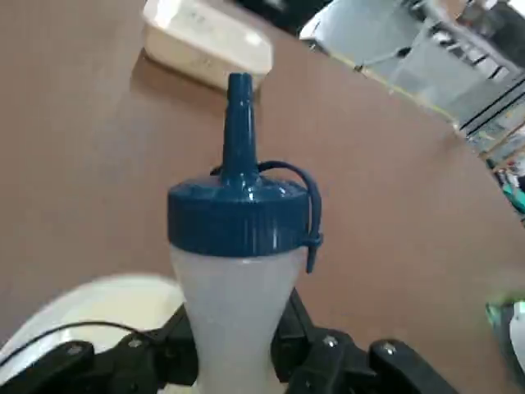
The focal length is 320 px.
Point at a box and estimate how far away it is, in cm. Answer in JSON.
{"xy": [207, 43], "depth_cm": 45.3}
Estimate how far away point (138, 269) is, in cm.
30.1
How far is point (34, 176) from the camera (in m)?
0.303
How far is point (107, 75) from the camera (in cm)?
41.8
